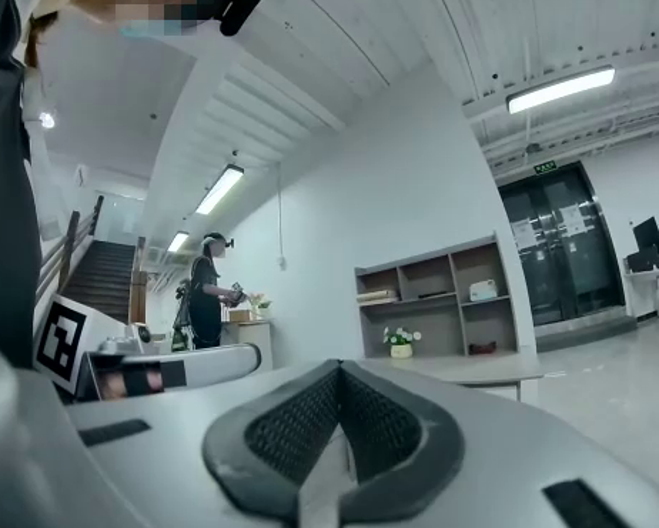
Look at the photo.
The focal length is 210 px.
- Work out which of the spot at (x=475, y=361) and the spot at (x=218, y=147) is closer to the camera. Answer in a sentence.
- Of the spot at (x=475, y=361) and the spot at (x=218, y=147), the shallower in depth is the spot at (x=475, y=361).
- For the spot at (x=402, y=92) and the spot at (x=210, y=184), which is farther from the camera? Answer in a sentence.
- From the camera's viewpoint, the farther of the spot at (x=402, y=92) and the spot at (x=210, y=184) is the spot at (x=210, y=184).
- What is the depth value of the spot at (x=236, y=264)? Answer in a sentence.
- Along the camera's viewing axis, the spot at (x=236, y=264) is 10.1 ft out.
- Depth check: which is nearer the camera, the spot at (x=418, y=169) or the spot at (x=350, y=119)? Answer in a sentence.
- Weighing the spot at (x=418, y=169) against the spot at (x=350, y=119) for camera distance, the nearer is the spot at (x=418, y=169).
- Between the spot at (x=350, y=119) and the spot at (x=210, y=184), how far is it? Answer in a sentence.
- The actual distance between the spot at (x=210, y=184) and the spot at (x=350, y=119) is close to 7.2 ft.
